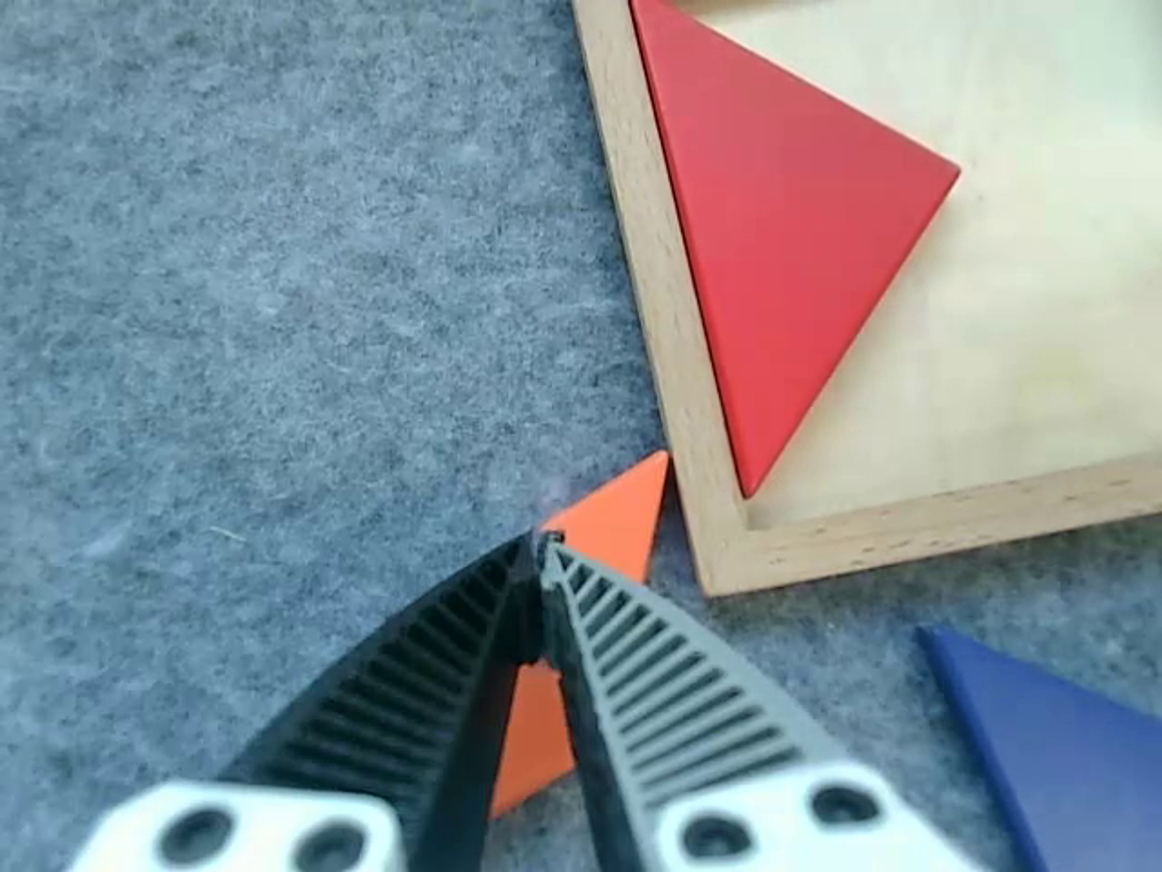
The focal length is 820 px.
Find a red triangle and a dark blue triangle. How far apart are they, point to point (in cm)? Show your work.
Red triangle: at (808, 200), depth ~ 14.0 cm
Dark blue triangle: at (1072, 758), depth ~ 12.5 cm
Gap in the image plane ~ 9.6 cm
Depth gap = 14.0 - 12.5 = 1.5 cm
Distance = sqrt(gap in the image plane**2 + depth gap**2) = sqrt(9.6**2 + 1.5**2) = 9.7 cm
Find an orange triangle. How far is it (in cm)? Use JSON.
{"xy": [610, 525], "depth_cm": 13.4}
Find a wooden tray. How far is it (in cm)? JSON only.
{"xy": [990, 409], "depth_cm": 14.1}
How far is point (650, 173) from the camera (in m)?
0.144
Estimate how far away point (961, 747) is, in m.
0.133
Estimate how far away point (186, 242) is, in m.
0.157
